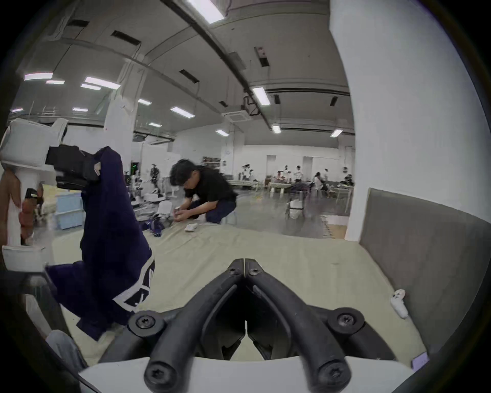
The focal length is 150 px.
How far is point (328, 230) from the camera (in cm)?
226.2
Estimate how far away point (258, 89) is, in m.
3.506
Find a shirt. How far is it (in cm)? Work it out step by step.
Position in the image: (212, 187)
Opposite edges: (209, 201), (215, 170)
Apparent size = sqrt((215 - 209)**2 + (201 - 170)**2) = 32 px
Real size ~ 29.8 cm
Distance from the camera = focal length * real size / apparent size = 150 * 29.8 / 32 = 139.7 cm
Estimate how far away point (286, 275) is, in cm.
53.6
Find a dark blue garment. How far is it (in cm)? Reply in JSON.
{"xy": [225, 206], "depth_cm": 143.9}
